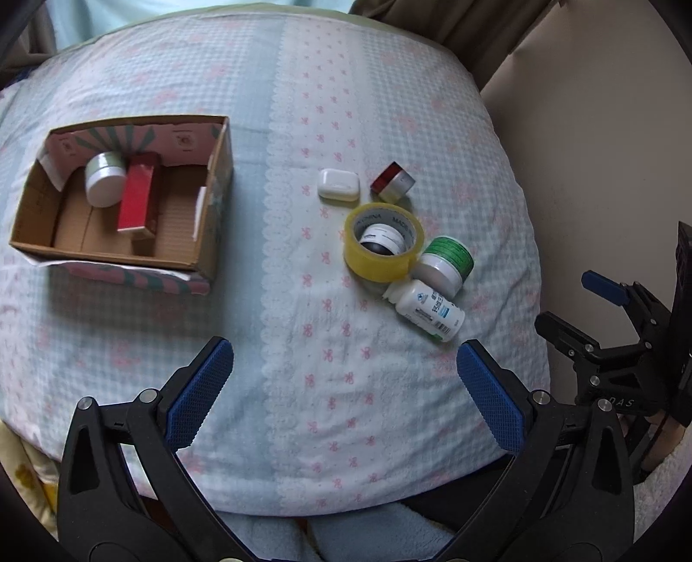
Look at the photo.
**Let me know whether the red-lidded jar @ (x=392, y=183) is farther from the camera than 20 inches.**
no

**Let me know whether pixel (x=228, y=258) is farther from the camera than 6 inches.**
yes

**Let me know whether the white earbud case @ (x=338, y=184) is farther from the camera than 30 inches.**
no

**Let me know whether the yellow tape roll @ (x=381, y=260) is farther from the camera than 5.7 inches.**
yes

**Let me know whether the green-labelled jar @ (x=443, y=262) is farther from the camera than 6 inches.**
yes

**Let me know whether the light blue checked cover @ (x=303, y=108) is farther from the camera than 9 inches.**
yes

